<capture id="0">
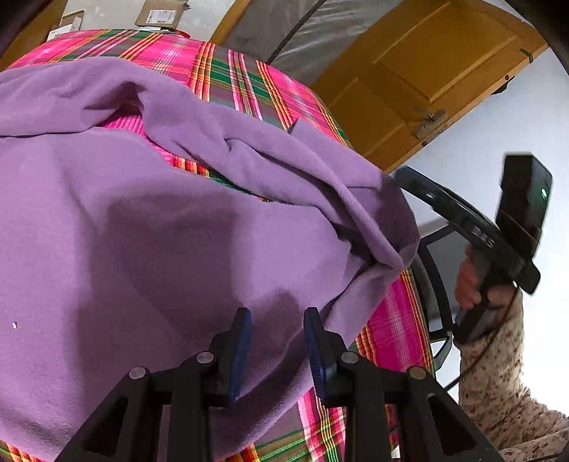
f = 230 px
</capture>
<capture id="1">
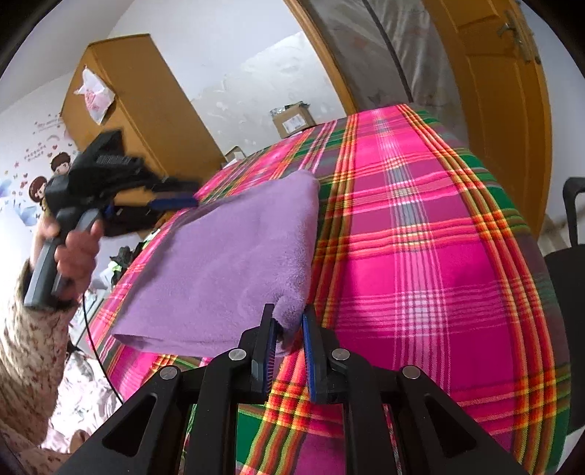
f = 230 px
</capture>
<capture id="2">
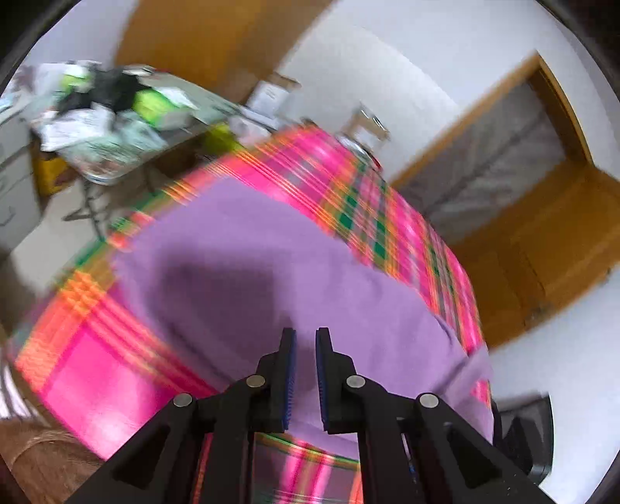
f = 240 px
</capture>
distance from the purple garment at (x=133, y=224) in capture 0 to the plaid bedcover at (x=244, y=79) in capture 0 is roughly 35 cm
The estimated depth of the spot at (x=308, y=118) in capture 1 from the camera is 122 cm.
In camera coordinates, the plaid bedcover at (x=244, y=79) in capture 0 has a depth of 34 cm.
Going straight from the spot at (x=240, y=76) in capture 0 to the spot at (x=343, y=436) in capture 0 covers 51 cm.
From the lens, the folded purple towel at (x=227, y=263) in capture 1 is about 19 cm away.
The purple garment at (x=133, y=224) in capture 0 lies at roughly 11 cm from the camera.
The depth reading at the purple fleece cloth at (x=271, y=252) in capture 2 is 19 cm.
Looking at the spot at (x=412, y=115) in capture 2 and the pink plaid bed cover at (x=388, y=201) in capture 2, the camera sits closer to the pink plaid bed cover at (x=388, y=201) in capture 2.
